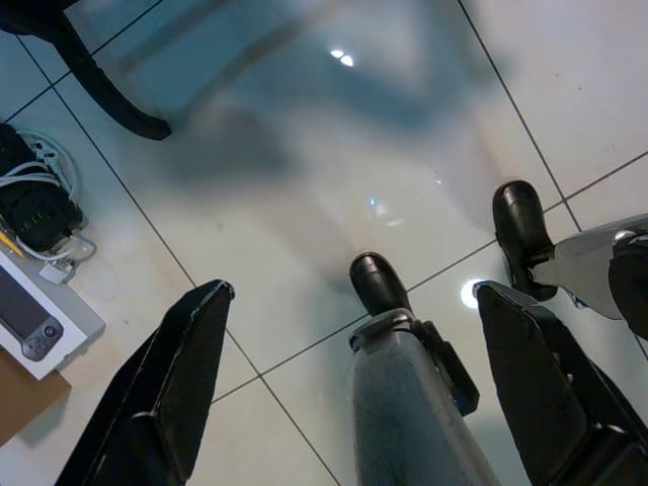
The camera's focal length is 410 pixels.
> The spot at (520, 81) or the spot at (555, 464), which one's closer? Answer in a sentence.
The spot at (555, 464) is nearer.
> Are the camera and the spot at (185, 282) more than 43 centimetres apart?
yes
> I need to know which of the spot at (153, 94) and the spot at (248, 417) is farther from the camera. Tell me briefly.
The spot at (248, 417), I'd say.
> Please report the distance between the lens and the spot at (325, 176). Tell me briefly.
64.7 centimetres or so.
